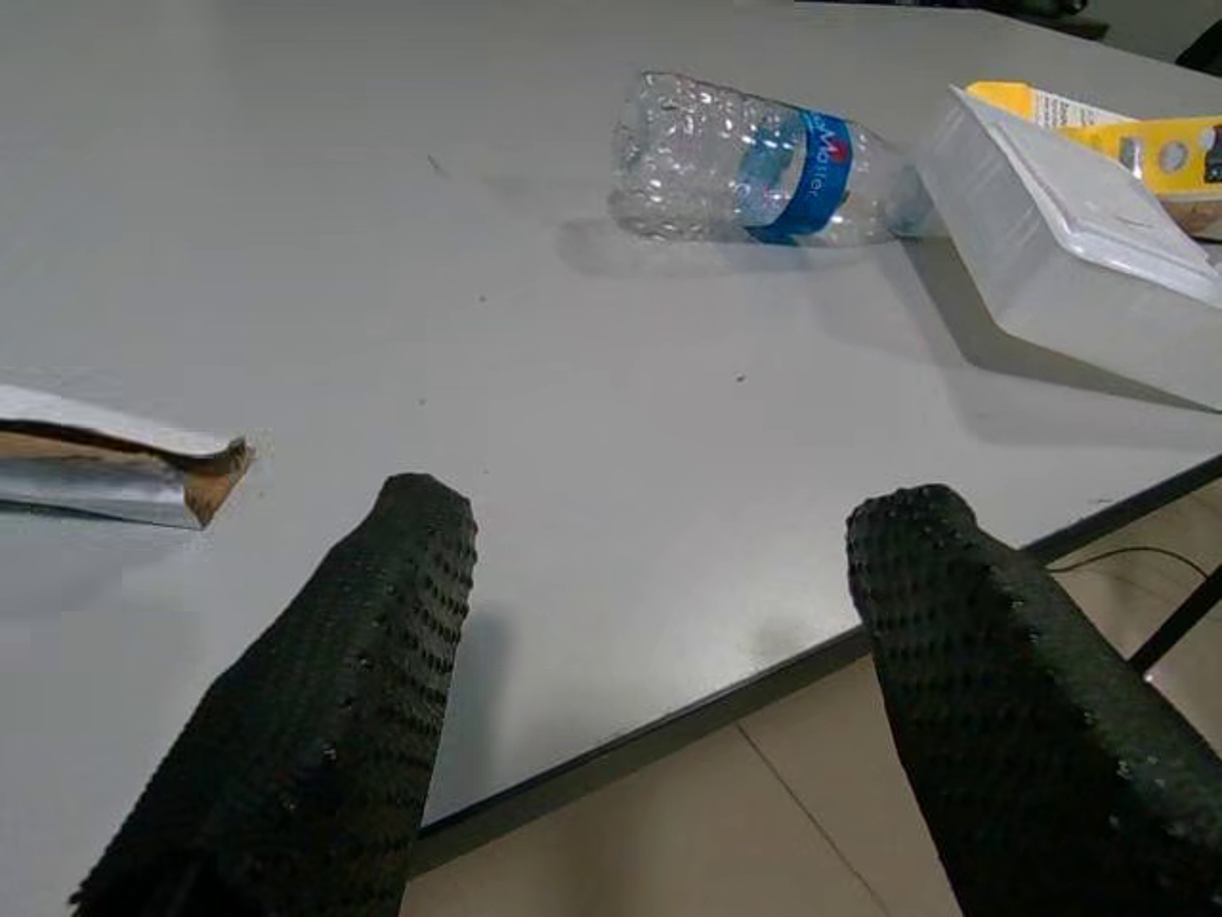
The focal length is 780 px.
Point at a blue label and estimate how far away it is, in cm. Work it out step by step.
Pixel: (816, 199)
Endpoints: (789, 236), (836, 119)
Size in the image = √((836 - 789)² + (236 - 119)²) = 126 px
Physical size ≈ 4.8 cm
Distance = focal length · physical size / size in the image = 780 · 4.8 / 126 = 29.7 cm
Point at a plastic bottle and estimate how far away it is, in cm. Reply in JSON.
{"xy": [715, 161], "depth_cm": 30.0}
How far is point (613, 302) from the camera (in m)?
0.267
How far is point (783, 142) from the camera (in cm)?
30.0
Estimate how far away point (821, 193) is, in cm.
30.9
